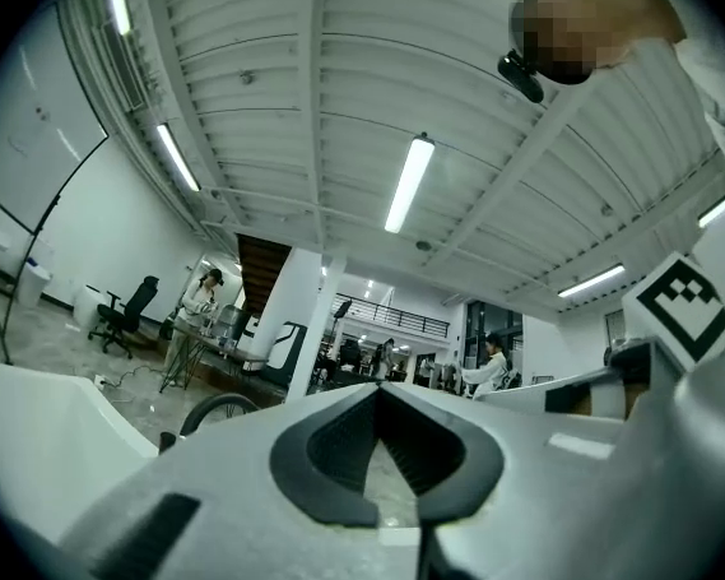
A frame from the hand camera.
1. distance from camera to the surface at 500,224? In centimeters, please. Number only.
205
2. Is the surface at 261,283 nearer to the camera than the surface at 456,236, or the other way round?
surface at 456,236
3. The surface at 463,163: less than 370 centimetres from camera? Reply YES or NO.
YES
